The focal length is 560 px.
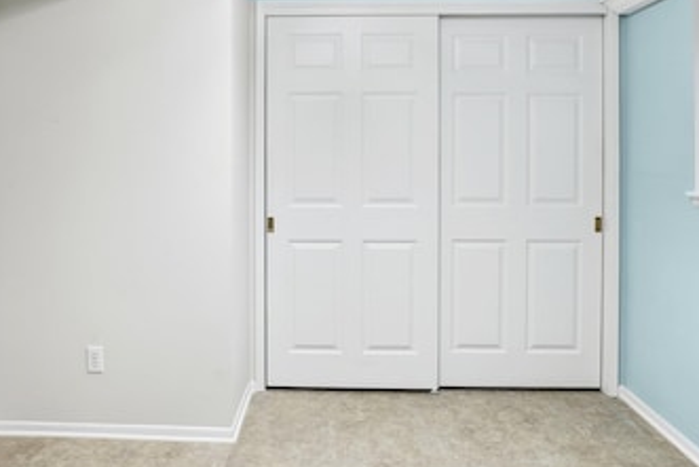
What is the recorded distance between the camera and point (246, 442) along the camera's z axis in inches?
105

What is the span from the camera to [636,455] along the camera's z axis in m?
2.67

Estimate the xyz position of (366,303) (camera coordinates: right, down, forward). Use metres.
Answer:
(0.08, 0.37, 3.22)

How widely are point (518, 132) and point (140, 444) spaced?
2.48m

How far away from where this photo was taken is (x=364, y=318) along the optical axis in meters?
3.23

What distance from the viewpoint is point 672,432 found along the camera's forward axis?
281cm

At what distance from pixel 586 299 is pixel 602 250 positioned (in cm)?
28

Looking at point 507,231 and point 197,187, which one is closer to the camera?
point 197,187

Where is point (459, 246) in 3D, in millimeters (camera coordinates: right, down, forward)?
(599, 49, 3227)

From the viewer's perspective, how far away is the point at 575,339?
3.31 meters

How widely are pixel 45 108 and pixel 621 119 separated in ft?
9.72

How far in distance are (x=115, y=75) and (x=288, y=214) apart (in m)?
1.17

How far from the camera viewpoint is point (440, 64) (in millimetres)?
3085

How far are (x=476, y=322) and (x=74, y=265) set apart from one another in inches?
83.8

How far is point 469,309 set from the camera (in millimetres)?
3279

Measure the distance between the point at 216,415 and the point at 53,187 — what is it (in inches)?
51.2

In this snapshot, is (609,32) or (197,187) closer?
(197,187)

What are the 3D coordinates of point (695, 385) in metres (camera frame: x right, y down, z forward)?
(1.48, 0.63, 2.63)

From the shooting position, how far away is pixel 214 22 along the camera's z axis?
8.08 feet

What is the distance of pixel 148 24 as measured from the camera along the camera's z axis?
2447mm
